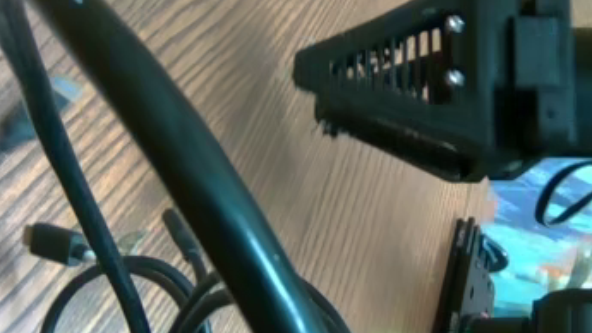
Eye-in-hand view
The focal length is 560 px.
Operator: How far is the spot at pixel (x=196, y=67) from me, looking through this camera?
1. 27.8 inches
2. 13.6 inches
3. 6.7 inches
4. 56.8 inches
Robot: 2. 13.6 inches
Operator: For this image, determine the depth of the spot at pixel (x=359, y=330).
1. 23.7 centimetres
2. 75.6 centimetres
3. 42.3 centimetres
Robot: 3. 42.3 centimetres
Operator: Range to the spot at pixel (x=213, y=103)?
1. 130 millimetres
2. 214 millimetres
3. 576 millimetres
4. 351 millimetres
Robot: 4. 351 millimetres
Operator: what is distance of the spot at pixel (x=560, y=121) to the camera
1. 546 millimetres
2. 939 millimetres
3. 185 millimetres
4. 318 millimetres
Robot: 3. 185 millimetres
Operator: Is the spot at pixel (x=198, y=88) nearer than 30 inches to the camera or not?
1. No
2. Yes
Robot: 2. Yes
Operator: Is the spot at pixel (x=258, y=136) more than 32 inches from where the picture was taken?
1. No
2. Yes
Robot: 1. No
